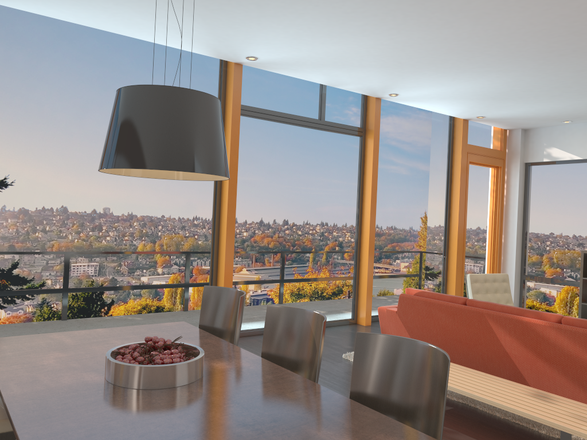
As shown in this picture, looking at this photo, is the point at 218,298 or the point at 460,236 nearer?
the point at 218,298

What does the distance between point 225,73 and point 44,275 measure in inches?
114

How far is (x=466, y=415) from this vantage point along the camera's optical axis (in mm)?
3856

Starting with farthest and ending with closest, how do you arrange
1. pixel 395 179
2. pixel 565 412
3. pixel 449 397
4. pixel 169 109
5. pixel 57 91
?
pixel 395 179, pixel 57 91, pixel 449 397, pixel 565 412, pixel 169 109

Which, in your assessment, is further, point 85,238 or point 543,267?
point 543,267

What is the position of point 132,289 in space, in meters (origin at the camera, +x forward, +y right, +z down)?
(5.27, -1.67, 0.76)

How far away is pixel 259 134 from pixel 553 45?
3.22 metres

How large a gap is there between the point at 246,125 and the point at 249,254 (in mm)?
1537

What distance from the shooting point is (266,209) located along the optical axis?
622 cm

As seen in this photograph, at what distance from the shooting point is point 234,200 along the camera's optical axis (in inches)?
226

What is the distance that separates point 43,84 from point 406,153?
4995 millimetres

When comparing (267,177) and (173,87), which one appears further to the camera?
(267,177)

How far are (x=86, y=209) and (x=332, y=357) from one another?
114 inches

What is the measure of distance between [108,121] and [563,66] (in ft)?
15.5

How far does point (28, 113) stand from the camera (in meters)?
4.67

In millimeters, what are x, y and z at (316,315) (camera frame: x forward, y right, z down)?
(2571, 117, 508)

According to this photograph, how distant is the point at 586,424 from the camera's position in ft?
9.33

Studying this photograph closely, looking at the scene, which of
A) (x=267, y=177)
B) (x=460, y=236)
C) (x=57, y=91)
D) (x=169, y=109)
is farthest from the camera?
(x=460, y=236)

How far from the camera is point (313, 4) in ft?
13.3

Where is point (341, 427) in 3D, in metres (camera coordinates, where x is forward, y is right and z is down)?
(1.79, 0.17, 0.74)

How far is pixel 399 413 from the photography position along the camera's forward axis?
2.04 metres

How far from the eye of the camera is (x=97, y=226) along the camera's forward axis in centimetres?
506

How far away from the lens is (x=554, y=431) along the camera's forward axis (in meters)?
3.58
